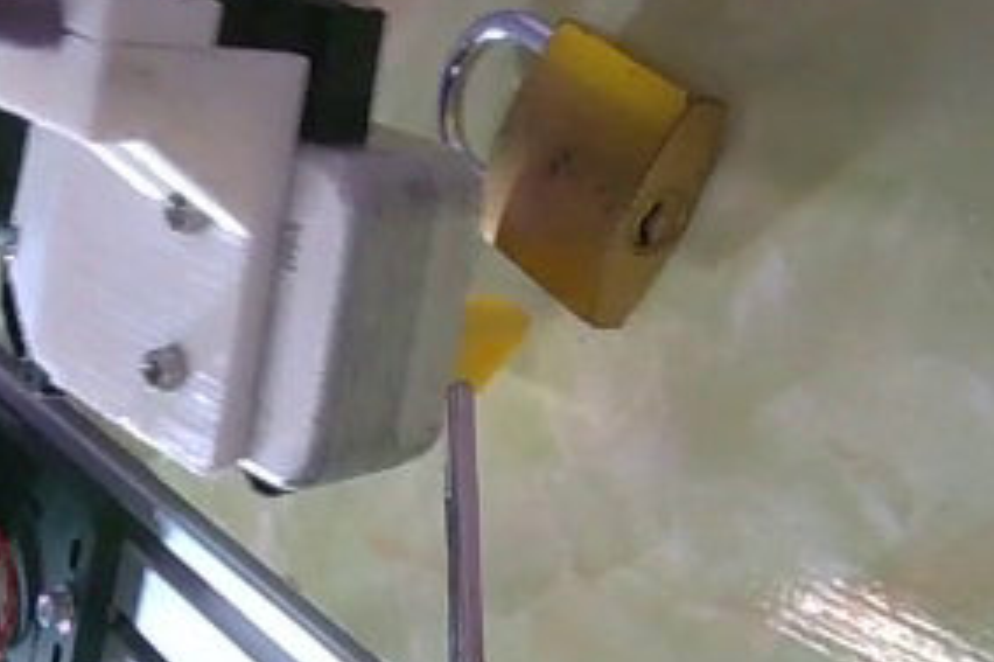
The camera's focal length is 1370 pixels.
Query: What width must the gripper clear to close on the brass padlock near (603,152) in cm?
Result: 4.5 centimetres
